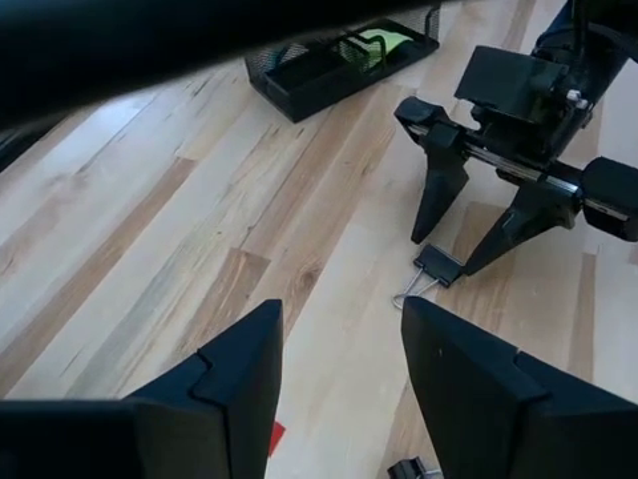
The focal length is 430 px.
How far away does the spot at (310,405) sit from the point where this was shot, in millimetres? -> Somewhere near 283 millimetres.
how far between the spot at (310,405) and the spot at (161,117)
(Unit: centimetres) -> Looks like 38.4 centimetres.
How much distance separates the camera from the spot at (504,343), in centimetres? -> I'd estimate 7.9 centimetres.
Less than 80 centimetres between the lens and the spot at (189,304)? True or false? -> true
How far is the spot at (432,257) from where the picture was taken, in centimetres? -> 33.6 centimetres, roughly.
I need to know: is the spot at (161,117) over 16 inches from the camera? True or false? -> true
